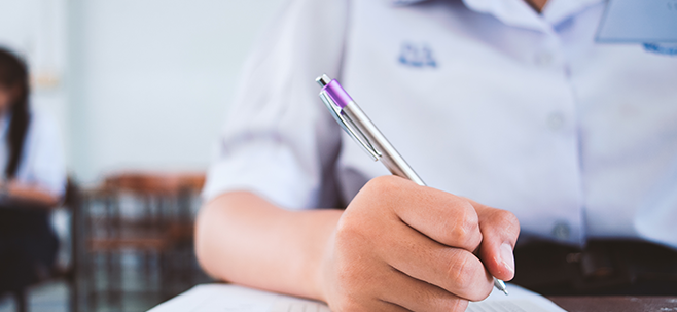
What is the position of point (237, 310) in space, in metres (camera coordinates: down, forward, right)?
(0.11, 0.36, -0.07)

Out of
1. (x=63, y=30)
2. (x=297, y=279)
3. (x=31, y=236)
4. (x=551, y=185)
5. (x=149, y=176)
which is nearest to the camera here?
(x=297, y=279)

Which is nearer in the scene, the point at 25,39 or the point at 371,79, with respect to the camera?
the point at 371,79

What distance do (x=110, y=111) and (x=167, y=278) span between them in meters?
1.73

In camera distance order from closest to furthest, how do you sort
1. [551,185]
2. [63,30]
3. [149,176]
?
[551,185] → [149,176] → [63,30]

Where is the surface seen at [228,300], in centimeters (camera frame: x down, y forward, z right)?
(11, 40, -9)

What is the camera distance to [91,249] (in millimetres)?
2552

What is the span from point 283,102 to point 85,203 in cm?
289

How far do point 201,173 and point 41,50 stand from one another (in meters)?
1.59

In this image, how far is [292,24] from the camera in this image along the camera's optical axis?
1.97ft

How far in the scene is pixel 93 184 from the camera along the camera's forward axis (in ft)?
12.7

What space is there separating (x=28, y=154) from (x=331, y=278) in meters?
1.92

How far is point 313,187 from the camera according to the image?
22.4 inches

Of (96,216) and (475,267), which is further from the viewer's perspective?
(96,216)

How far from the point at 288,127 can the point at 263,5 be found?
3.55 metres

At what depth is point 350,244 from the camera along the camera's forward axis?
0.30m

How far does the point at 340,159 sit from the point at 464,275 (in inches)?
12.0

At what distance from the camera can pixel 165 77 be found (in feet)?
13.2

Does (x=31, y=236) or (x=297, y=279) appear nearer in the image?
(x=297, y=279)

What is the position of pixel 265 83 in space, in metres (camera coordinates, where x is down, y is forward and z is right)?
(-0.09, 0.60, -0.09)

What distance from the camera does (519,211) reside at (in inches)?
20.1

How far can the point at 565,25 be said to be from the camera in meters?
0.54

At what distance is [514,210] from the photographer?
0.51 metres
